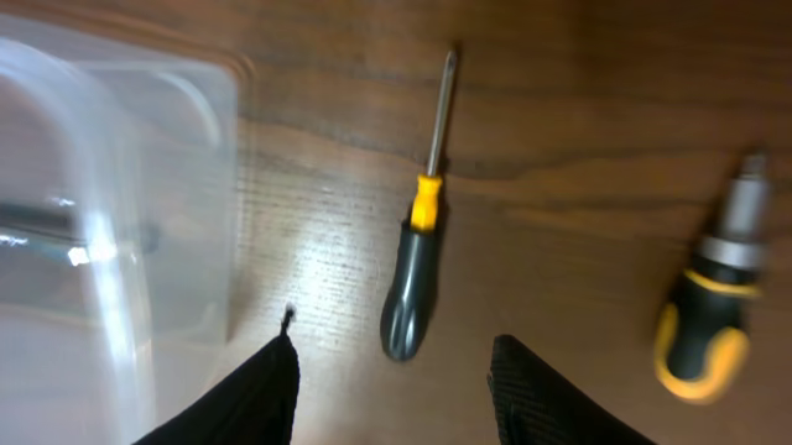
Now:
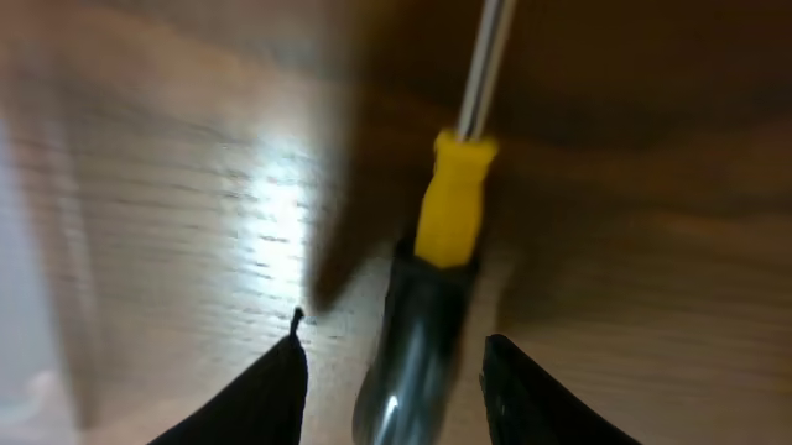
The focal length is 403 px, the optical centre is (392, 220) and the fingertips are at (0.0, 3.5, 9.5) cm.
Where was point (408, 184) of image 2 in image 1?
[408, 196]
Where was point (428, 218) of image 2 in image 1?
[416, 208]
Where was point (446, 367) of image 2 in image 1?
[430, 279]
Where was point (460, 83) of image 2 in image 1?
[429, 150]
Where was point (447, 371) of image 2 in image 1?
[431, 281]
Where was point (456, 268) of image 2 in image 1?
[429, 231]
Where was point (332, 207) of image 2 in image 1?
[373, 207]
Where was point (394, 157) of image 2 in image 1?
[401, 184]
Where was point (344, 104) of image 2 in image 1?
[380, 161]
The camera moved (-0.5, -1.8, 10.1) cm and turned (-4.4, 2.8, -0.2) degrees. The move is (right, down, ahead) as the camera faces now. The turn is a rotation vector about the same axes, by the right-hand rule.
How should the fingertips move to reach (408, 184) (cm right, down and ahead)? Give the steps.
In image 1: (408, 196)
Lens distortion: small
Without the rotation = (408, 196) rotated by (4.4, -2.8, 0.2) degrees = (388, 165)
Shift in x = 388 - 408 = -20 px
Pixels from centre = 388 - 392 = -4 px
Depth = (focal length · move right - pixels from centre · move ahead) / shift = (403 · (-0.5) - (-4) · 10.1) / (-20) = (-201.5 - (-40.4)) / (-20) = -161.1 / (-20) = 8.1 cm
Right of the camera = (x - centre x) · depth / focal length = (408 - 392) · 8.1 / 403 = 0.3 cm
Down from the camera = (y - centre y) · depth / focal length = (184 - 220) · 8.1 / 403 = -0.7 cm
Offset = (right, down, depth) - fingertips = (0.3, -0.7, 8.1) - (0.0, 3.5, 9.5) = (0.3, -4.2, -1.4) cm
Between the fingers? no
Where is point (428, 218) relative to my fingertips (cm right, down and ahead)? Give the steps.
In image 1: (416, 208)
Lens distortion: small
Without the rotation = (416, 208) rotated by (4.4, -2.8, 0.2) degrees = (396, 177)
Shift in y = 177 - 218 = -41 px
Pixels from centre = 177 - 220 = -43 px
Depth = (focal length · move down - pixels from centre · move ahead) / shift = (403 · (-1.8) - (-43) · 10.1) / (-41) = (-725.4 - (-434.3)) / (-41) = -291.1 / (-41) = 7.1 cm
Right of the camera = (x - centre x) · depth / focal length = (428 - 392) · 7.1 / 403 = 0.6 cm
Down from the camera = (y - centre y) · depth / focal length = (218 - 220) · 7.1 / 403 = 0.0 cm
Offset = (right, down, depth) - fingertips = (0.6, 0.0, 7.1) - (0.0, 3.5, 9.5) = (0.6, -3.5, -2.4) cm
Between the fingers? no
